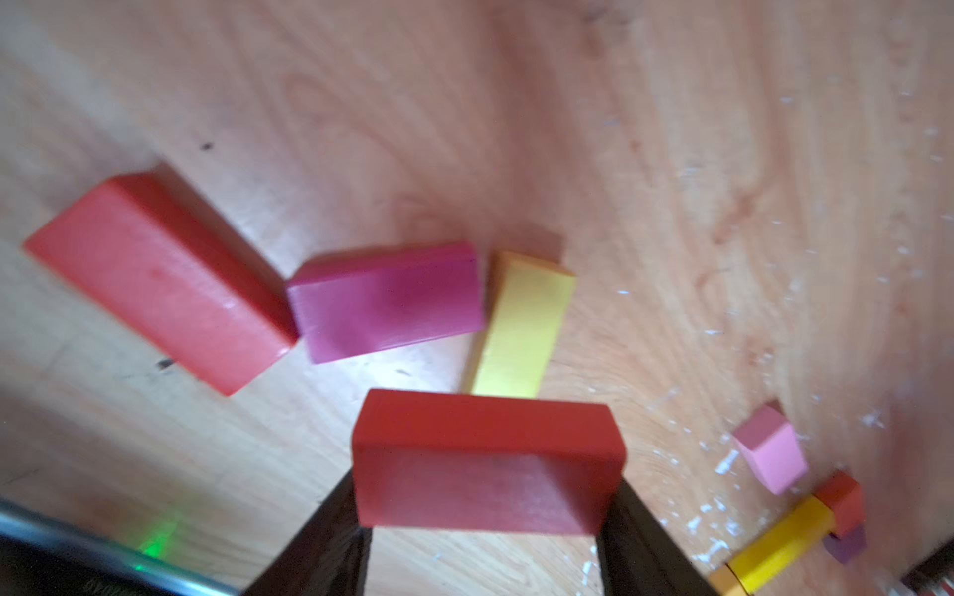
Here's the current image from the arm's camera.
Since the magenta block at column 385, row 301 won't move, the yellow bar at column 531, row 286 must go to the left in the image to meet it.
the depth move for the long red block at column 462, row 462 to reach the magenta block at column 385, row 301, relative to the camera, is farther
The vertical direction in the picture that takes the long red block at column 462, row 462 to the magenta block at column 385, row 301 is up.
